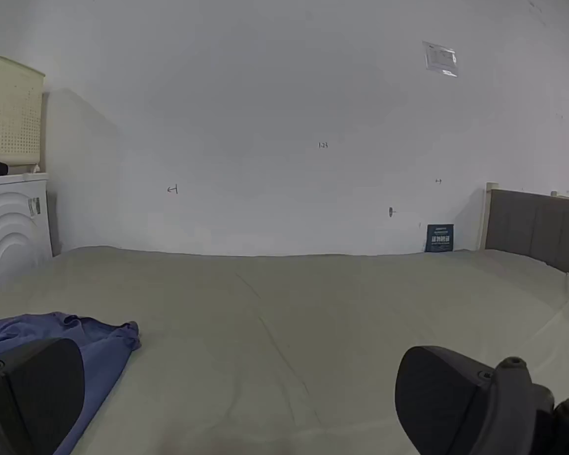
From the camera's point of view, which is nearer: the surface at (236, 32) or the surface at (471, 87)? The surface at (236, 32)
Compare the depth of the surface at (25, 257) and the surface at (349, 54); which is closer to the camera? The surface at (25, 257)
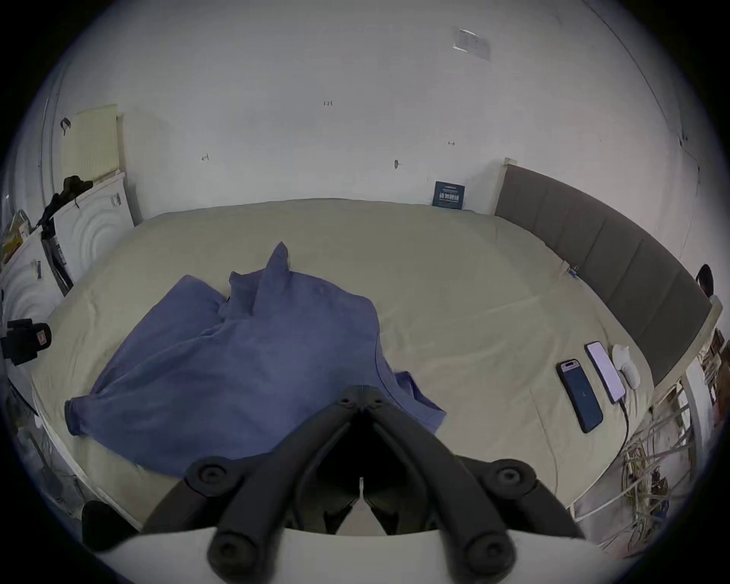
From the camera's point of view, which is nearer: the surface at (521, 294) or the surface at (426, 180)? The surface at (521, 294)
Compare the depth of the surface at (250, 127) and the surface at (415, 330); which is closer to the camera? The surface at (415, 330)
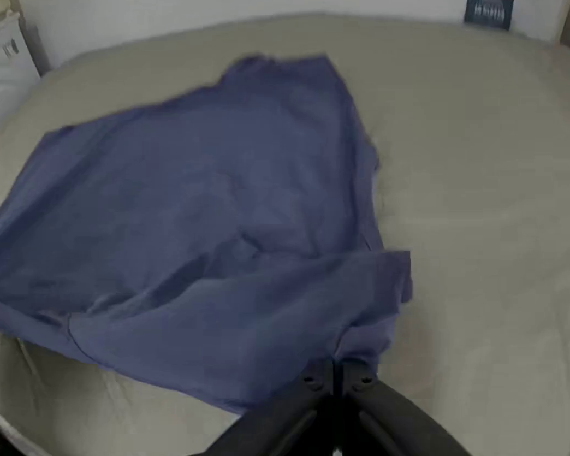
From the camera's point of view, which is nearer: the surface at (466, 32) or the surface at (267, 414)? The surface at (267, 414)
Compare the depth of the surface at (525, 351) and the surface at (517, 81); which is closer to the camera? The surface at (525, 351)
